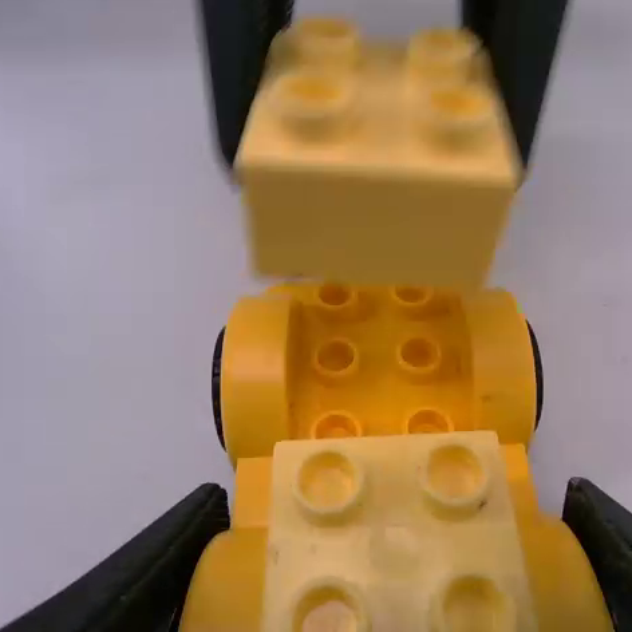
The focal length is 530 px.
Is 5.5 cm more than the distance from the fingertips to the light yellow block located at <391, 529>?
Yes.
